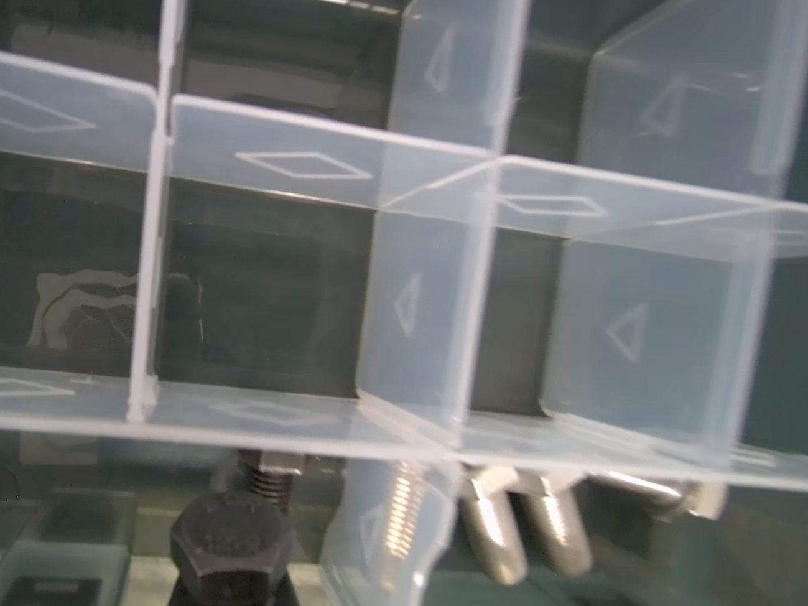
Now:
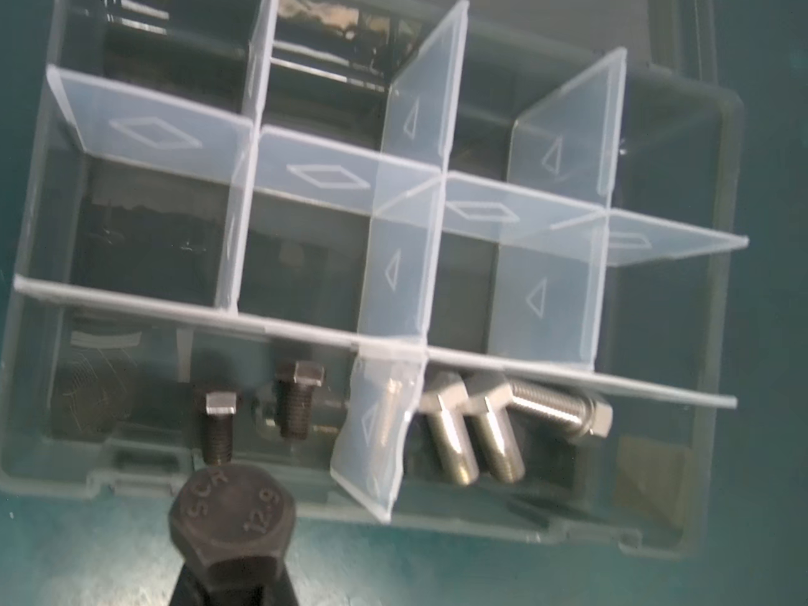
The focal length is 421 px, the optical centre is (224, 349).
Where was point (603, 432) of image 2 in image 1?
[711, 515]
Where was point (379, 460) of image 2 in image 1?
[382, 605]
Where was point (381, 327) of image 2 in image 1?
[391, 388]
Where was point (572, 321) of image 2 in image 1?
[693, 381]
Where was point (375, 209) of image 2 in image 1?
[383, 202]
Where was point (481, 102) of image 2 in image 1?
[547, 23]
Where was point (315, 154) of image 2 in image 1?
[274, 135]
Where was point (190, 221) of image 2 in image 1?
[109, 233]
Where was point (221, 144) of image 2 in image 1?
[123, 123]
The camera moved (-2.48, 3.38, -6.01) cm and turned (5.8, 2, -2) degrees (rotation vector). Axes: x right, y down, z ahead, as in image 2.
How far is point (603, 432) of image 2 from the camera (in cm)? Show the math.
Same point in image 1: (711, 515)
Lens distortion: small, but non-square pixels can throw off triangulation
Depth ≈ 19.9 cm
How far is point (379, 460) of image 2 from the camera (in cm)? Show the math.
Same point in image 1: (382, 605)
Lens distortion: small, but non-square pixels can throw off triangulation
Depth ≈ 16.2 cm
